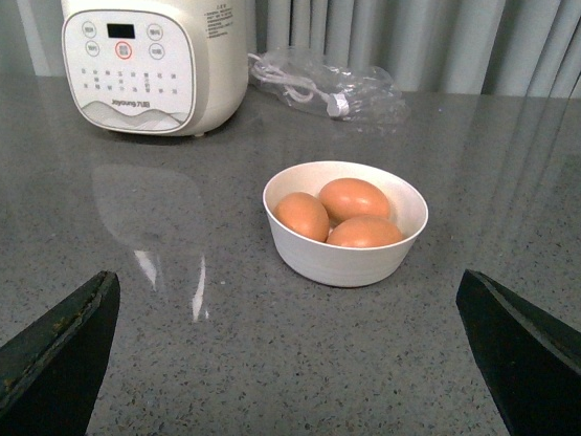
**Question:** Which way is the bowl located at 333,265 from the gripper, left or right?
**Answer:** right

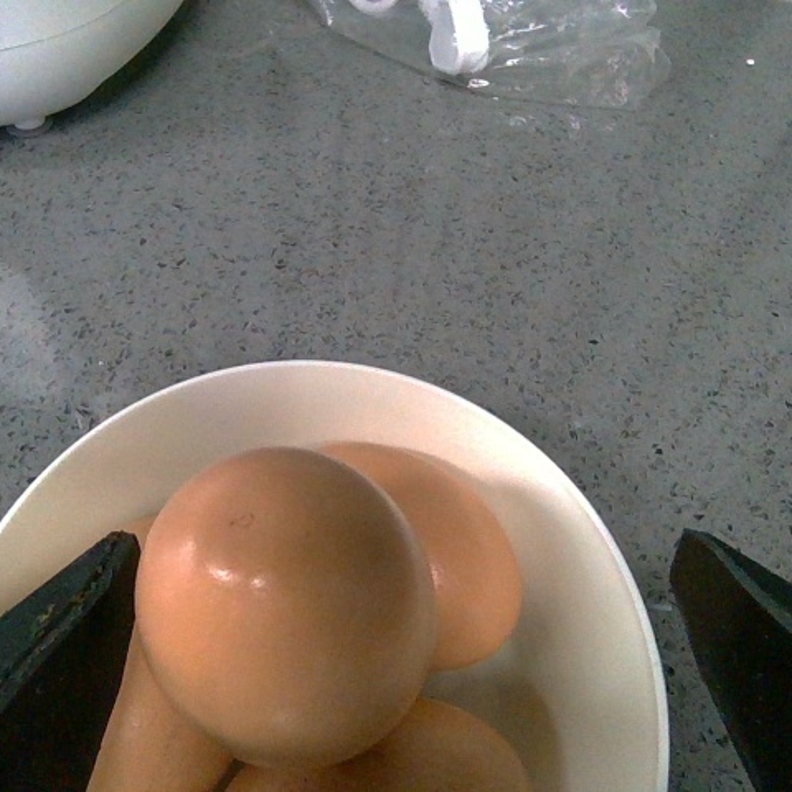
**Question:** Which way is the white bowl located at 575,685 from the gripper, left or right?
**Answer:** right

